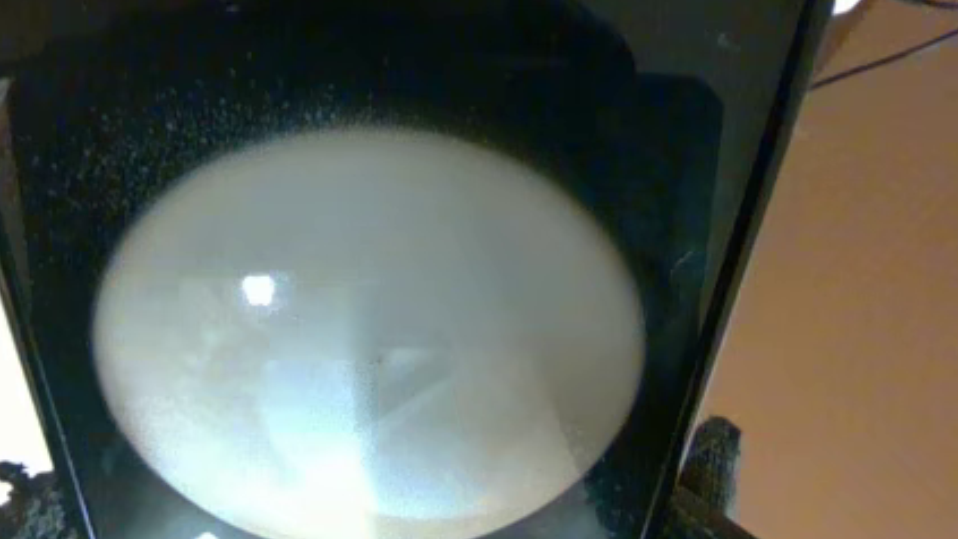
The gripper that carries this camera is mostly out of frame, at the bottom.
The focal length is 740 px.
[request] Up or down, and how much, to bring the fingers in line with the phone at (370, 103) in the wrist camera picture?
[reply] Moving 0.056 m up aligns it.
